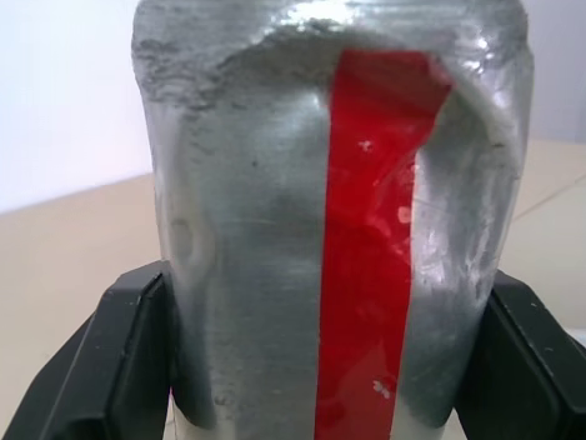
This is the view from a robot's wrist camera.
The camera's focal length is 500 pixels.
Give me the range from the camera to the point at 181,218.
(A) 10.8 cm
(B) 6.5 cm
B
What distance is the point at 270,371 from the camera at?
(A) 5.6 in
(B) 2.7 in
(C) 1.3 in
B
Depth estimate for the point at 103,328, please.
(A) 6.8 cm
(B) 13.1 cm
A
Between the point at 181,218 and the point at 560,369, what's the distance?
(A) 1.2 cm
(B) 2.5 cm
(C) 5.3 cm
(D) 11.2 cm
C
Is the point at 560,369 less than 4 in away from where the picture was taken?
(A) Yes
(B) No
A
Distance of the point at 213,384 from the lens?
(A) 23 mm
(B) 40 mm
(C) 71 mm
C
